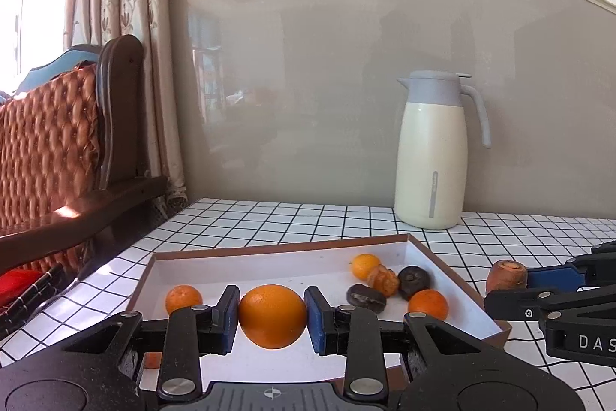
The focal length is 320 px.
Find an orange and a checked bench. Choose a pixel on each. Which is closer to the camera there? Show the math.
Orange: at (272, 315), depth ≈ 12.8 cm
Checked bench: at (273, 221), depth ≈ 58.8 cm
Comparison: 12.8 < 58.8
Closer: orange
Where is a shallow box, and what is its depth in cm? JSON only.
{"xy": [462, 290], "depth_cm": 28.0}
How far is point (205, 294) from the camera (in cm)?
36.6
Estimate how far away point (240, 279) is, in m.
0.39
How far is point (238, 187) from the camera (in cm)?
74.7
